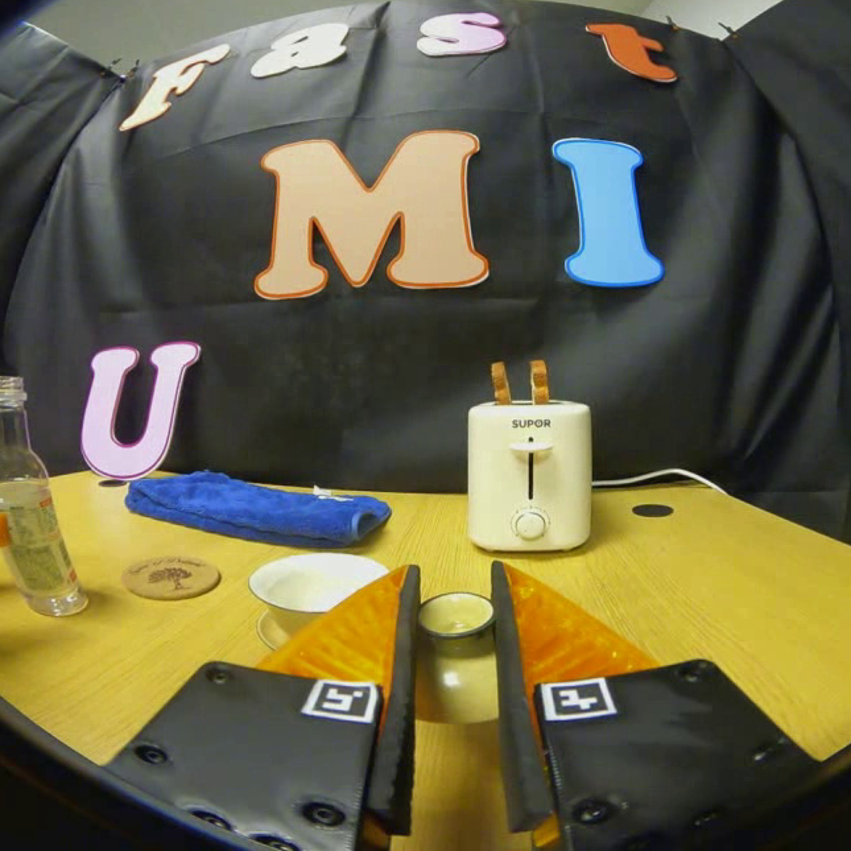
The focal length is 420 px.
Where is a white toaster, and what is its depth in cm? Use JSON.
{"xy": [532, 437], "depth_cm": 40.4}
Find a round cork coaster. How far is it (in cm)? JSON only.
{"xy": [162, 578], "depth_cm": 27.4}
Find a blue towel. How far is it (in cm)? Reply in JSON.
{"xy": [198, 499], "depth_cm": 45.2}
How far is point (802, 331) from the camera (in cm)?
51.0
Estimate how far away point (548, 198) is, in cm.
65.8
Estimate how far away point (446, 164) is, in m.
0.661
